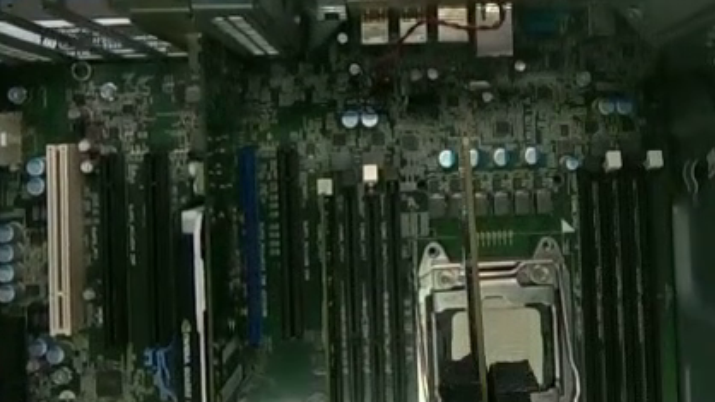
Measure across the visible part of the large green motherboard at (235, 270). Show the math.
Actual span: about 31.1 cm
Edge pixels: (5, 309), (656, 201)
Apparent span = sqrt((656 - 5)^2 + (309 - 201)^2) = 660 px
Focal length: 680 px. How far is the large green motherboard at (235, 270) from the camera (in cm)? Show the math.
Distance from the camera = focal length * actual span / apparent span = 680 * 31.1 / 660 = 32.0 cm
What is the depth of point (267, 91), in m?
0.325
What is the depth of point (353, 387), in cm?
32.0
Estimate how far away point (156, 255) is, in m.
0.314
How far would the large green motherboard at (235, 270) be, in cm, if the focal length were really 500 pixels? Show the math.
Distance from the camera = focal length * actual span / apparent span = 500 * 31.1 / 660 = 23.6 cm
